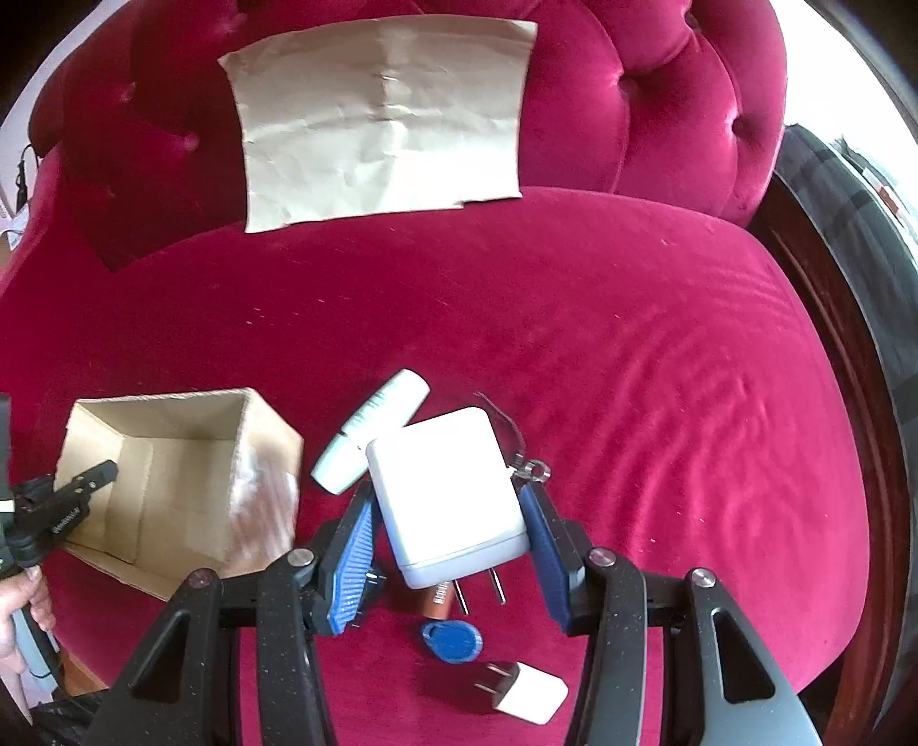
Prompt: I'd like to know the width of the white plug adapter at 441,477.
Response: 4.0 cm

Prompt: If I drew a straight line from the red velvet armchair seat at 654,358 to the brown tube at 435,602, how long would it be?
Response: 22.9 cm

